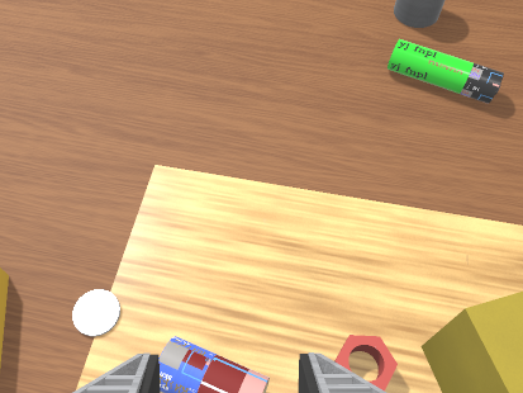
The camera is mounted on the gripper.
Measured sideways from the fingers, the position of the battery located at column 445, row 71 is 140 mm to the right.
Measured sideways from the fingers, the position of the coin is 71 mm to the left.
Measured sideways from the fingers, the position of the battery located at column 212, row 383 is 8 mm to the left.
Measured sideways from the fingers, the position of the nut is 71 mm to the right.
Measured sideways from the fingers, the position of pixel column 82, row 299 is 79 mm to the left.
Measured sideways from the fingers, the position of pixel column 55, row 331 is 92 mm to the left.
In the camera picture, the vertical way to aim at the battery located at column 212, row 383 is down.
